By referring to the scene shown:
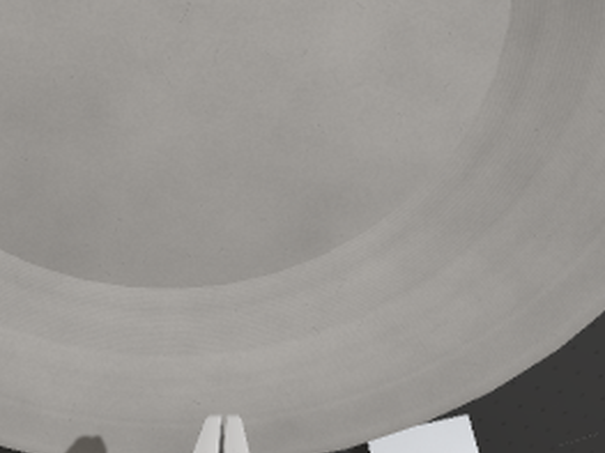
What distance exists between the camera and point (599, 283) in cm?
17.0

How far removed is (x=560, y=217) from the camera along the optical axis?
6.52 inches

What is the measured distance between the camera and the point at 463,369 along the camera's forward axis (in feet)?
0.62

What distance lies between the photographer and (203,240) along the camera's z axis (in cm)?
17.4

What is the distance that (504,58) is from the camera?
0.15 m

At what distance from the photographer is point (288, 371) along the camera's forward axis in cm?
19.3

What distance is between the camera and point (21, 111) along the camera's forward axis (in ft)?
0.48

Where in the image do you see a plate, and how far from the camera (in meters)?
(180, 12), 0.137 meters

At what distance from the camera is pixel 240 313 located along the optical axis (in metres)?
0.19
